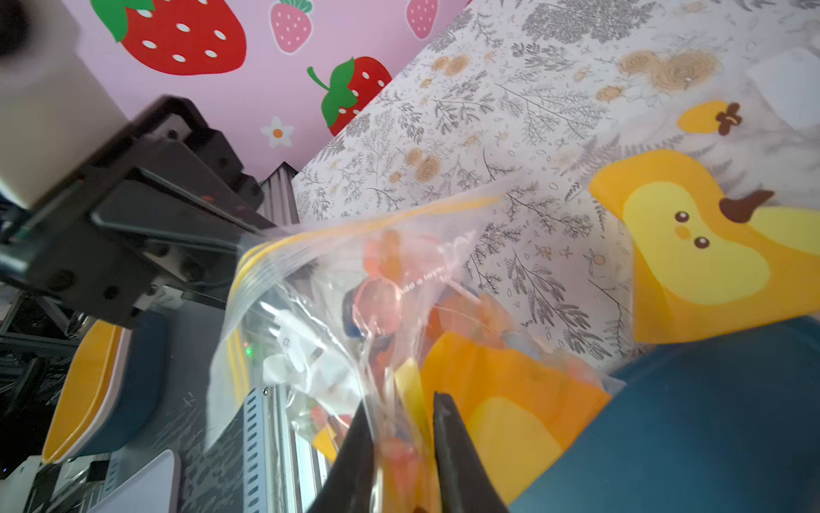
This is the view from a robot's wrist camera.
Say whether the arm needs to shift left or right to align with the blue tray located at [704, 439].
I'm going with right.
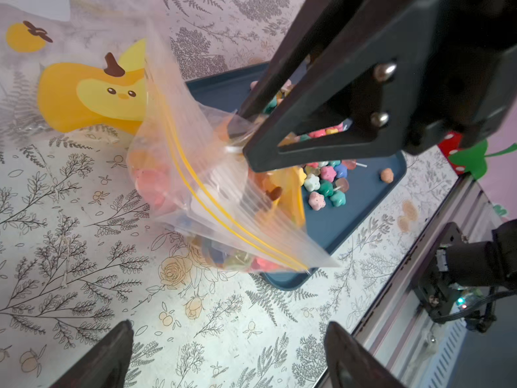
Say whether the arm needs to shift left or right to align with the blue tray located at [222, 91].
I'm going with left.
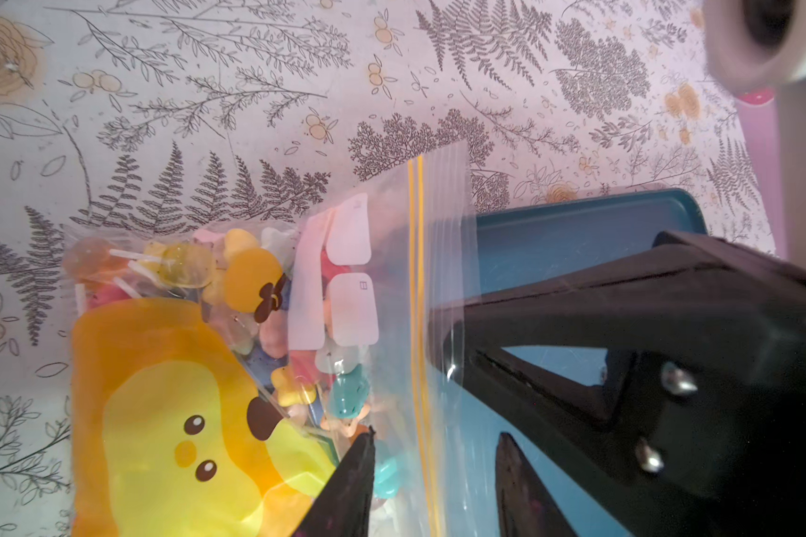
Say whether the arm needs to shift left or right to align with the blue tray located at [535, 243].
I'm going with right.
